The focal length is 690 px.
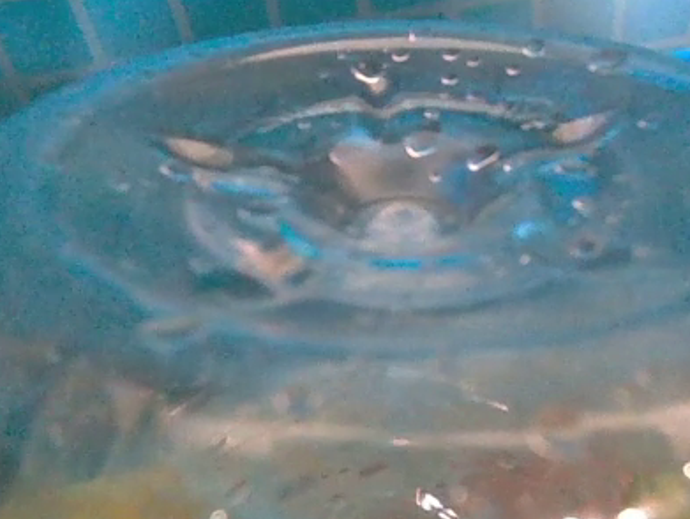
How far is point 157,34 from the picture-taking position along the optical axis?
0.947 ft

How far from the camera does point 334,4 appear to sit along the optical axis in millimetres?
286

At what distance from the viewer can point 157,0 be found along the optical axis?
0.917 ft

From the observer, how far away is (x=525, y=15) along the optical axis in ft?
0.97

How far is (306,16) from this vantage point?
289mm

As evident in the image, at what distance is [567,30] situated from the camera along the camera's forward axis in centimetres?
30.1

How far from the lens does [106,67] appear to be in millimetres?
296

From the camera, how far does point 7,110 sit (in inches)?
11.99
